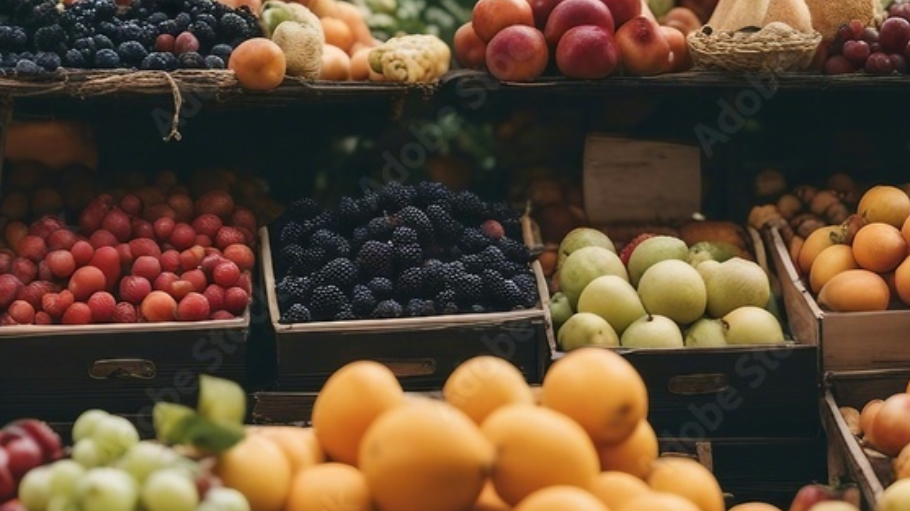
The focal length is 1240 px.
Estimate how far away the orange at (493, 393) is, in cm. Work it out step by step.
Endpoints: (447, 403), (521, 372)
Actual size ≈ 13.3 cm
Size in the image = √((521 - 447)² + (403 - 372)²) = 80 px
Depth = focal length · actual size / size in the image = 1240 · 13.3 / 80 = 206.2 cm
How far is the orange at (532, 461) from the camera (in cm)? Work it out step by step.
Endpoints: (490, 480), (598, 456)
Actual size ≈ 17.4 cm
Size in the image = √((598 - 490)² + (480 - 456)²) = 111 px
Depth = focal length · actual size / size in the image = 1240 · 17.4 / 111 = 194.4 cm
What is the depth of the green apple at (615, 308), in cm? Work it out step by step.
Endpoints: (586, 285), (643, 317)
Actual size ≈ 15.2 cm
Size in the image = √((643 - 586)² + (317 - 285)²) = 65 px
Depth = focal length · actual size / size in the image = 1240 · 15.2 / 65 = 290.0 cm
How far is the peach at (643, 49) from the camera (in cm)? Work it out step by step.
Endpoints: (615, 45), (670, 46)
Actual size ≈ 14.0 cm
Size in the image = √((670 - 615)² + (46 - 45)²) = 55 px
Depth = focal length · actual size / size in the image = 1240 · 14.0 / 55 = 315.6 cm
